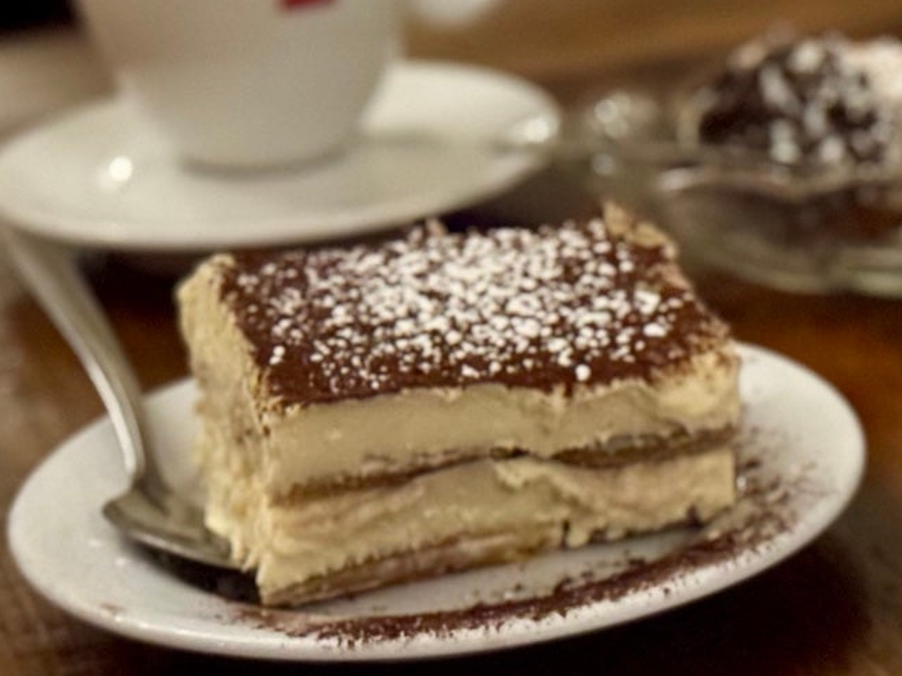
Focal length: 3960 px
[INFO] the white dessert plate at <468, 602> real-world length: 0.16 m
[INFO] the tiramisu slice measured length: 0.10 m
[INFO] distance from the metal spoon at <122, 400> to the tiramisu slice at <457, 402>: 0.11 m
